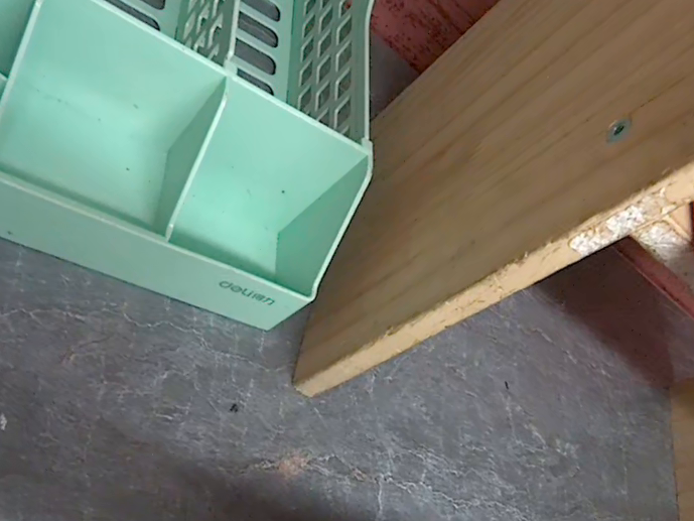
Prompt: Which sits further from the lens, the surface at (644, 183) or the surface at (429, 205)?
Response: The surface at (429, 205).

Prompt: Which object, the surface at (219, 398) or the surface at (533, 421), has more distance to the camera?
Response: The surface at (533, 421).

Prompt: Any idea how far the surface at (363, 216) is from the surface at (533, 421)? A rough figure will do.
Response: ~21 cm.

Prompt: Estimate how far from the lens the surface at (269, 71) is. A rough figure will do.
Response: ~46 cm.

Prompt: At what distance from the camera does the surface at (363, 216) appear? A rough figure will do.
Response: ~41 cm.

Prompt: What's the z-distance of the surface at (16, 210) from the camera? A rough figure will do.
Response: ~29 cm.

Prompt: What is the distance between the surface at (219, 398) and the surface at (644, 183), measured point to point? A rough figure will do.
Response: ~22 cm.

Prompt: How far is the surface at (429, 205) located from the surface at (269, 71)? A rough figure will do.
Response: ~18 cm.

